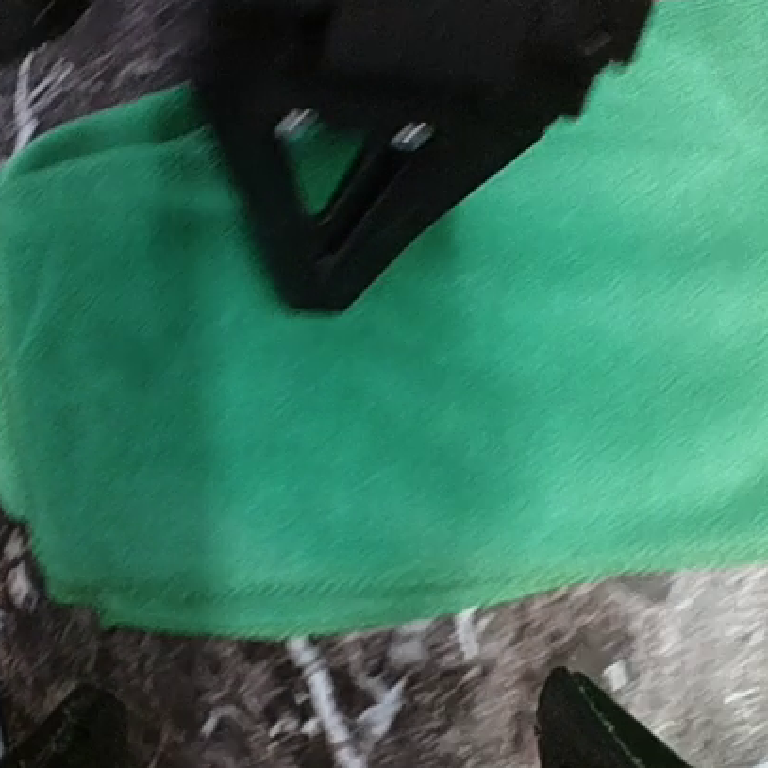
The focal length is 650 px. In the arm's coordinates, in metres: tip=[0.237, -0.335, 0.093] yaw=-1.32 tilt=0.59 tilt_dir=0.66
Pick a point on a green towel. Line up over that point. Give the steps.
Green towel: at (655, 357)
Where the gripper would land: (399, 612)
Offset right in the picture ≈ 0.067 m
Offset up in the picture ≈ 0.062 m
Picture right, in the arm's axes = (cos(yaw), sin(yaw)) = (cos(-1.32), sin(-1.32)) = (0.248, -0.969)
Picture up, in the arm's axes = (-sin(yaw), cos(yaw)) = (0.969, 0.248)
Move = offset right × picture right + offset up × picture up = 0.067 × (0.248, -0.969) + 0.062 × (0.969, 0.248) = (0.077, -0.050) m
Target = tip + move = (0.237, -0.335) + (0.077, -0.050) = (0.314, -0.385) m
Distance to move = √(0.077² + (-0.050)²) = 0.092 m
Lined up to begin with (within 0.02 m)? 0.092 ≥ 0.02, so no
